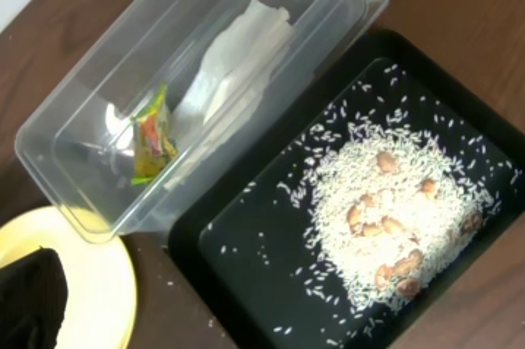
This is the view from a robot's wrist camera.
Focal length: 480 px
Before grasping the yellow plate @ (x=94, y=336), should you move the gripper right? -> no
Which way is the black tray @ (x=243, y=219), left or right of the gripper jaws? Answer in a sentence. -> Relative to the gripper, the black tray @ (x=243, y=219) is on the left.
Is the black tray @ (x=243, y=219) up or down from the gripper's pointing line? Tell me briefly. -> Shift down.
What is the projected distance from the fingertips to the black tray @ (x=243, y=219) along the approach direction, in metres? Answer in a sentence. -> The remaining forward travel before the fingers are even with the black tray @ (x=243, y=219) is 0.281 m.
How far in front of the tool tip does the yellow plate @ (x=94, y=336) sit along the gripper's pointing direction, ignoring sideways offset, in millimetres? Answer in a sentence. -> In the gripper's forward direction, the gap from the tips to the yellow plate @ (x=94, y=336) measures 239 mm.
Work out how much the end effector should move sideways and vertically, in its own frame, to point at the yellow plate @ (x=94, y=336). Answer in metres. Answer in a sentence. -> It's 0.184 m left and 0.290 m down in the gripper's frame.
